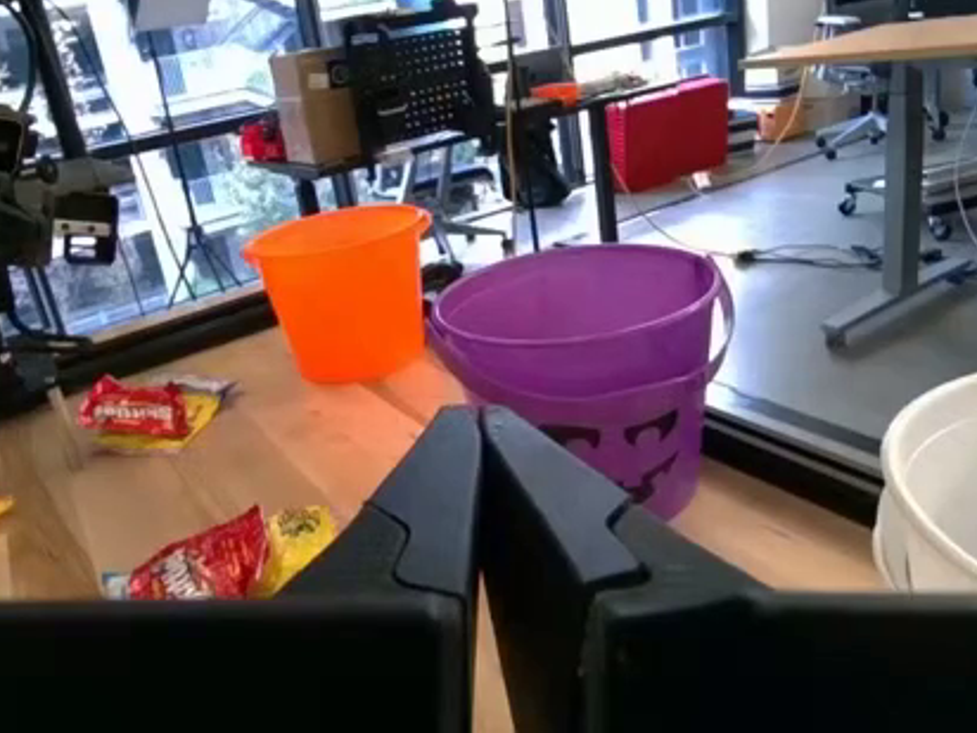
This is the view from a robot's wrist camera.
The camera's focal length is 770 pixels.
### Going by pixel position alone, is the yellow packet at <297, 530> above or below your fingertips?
Below

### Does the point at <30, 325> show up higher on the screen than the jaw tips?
Yes

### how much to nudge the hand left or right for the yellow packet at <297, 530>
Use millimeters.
71mm to the left

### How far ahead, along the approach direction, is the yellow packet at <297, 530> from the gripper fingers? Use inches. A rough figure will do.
About 9in

